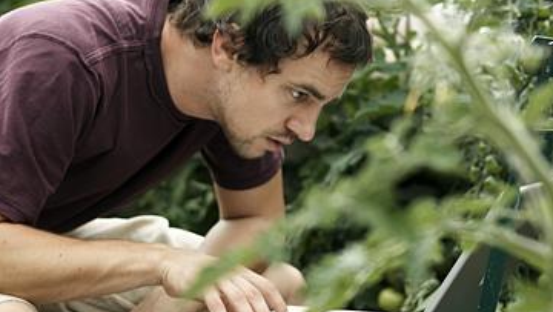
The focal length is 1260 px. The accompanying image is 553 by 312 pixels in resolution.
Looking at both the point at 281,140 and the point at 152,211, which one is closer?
the point at 281,140

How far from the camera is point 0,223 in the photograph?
1.84 m

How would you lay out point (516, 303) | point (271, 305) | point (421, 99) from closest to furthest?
point (516, 303) < point (271, 305) < point (421, 99)

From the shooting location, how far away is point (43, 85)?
189 centimetres

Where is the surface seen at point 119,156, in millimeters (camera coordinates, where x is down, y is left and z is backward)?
(0, 266, -2148)

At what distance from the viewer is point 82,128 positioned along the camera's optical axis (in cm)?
203

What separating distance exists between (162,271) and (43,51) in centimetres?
38

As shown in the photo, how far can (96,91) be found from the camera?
199 centimetres

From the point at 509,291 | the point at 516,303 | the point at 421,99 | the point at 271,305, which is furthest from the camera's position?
the point at 421,99

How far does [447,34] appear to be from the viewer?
799 mm

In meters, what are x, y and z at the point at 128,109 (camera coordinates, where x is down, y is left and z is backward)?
(-0.08, 0.25, -2.11)

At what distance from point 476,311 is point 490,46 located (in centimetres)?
61

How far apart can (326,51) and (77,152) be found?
45cm

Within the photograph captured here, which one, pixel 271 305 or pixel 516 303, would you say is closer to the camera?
pixel 516 303

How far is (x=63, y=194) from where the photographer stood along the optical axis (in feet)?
7.09

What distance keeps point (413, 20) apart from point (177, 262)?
130 centimetres

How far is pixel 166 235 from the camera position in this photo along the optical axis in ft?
8.21

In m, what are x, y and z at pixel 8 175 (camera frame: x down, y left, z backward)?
(0.03, 0.39, -1.85)

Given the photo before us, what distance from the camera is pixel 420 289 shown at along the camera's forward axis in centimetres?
254

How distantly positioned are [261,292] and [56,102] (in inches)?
16.7

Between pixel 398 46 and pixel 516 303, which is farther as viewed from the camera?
pixel 398 46

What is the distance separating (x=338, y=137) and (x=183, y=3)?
0.90 metres

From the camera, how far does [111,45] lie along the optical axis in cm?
205
